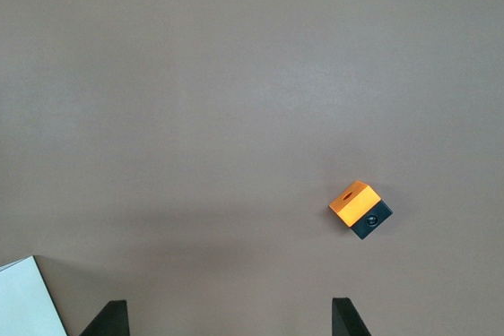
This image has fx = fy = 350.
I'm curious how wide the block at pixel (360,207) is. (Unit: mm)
Around 87 millimeters, I'd say.

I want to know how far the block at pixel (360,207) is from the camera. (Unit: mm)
I'd estimate 576 millimeters.

